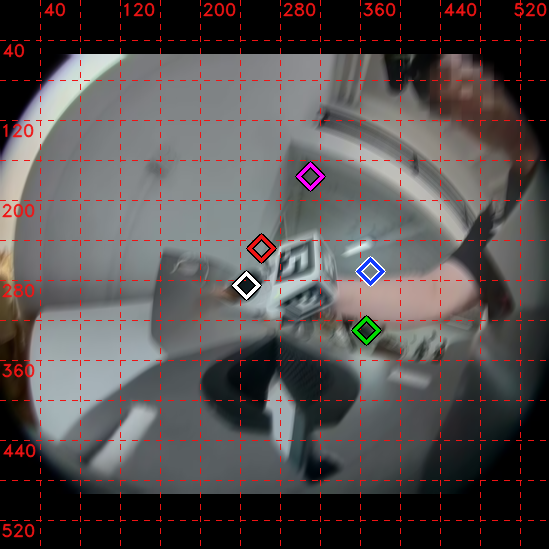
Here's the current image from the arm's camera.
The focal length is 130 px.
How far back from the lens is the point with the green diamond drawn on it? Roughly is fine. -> 4.2 m.
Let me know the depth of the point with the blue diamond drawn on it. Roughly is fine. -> 4.4 m.
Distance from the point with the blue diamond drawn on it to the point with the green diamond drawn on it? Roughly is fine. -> 2.4 m.
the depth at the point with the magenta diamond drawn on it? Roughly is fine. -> 1.9 m.
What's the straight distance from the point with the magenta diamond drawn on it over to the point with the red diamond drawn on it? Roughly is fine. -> 1.5 m.
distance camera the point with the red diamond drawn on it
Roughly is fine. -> 2.1 m.
